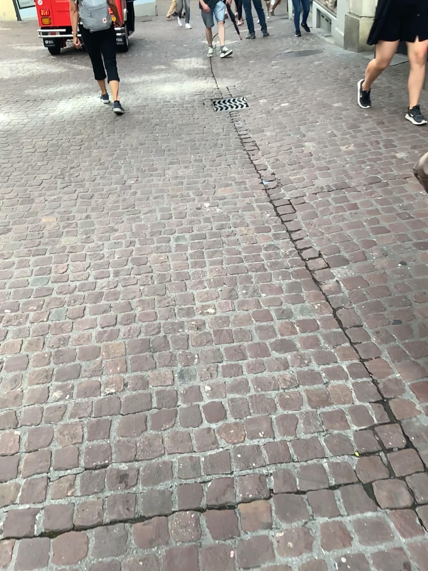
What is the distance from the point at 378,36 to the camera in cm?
407

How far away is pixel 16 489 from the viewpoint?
1.64 meters

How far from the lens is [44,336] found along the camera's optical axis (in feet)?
7.54

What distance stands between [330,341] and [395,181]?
5.50 feet

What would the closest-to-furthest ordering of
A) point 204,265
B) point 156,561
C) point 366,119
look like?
point 156,561 < point 204,265 < point 366,119

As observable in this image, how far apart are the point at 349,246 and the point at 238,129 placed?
240 centimetres

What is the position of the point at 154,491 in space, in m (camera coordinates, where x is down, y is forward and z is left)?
(0.66, 1.61, 0.19)

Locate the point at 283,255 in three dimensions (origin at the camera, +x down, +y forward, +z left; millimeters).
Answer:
(-164, 2788, -383)

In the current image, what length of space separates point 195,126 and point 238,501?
403cm

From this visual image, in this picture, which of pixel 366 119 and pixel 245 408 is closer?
pixel 245 408

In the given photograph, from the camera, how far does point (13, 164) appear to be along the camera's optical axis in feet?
13.8

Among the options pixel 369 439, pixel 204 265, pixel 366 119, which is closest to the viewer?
pixel 369 439

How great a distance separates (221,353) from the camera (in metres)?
2.15

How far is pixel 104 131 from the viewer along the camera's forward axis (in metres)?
4.92

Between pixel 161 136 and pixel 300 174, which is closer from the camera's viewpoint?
pixel 300 174

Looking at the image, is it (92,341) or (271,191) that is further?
(271,191)

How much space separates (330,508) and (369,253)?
1521mm

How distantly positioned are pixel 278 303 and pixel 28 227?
177cm

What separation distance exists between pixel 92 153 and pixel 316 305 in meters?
2.82

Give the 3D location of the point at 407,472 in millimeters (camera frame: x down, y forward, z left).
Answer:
(599, 1613, -619)

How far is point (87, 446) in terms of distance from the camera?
177cm

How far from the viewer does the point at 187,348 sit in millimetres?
2185

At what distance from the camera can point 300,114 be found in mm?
4930
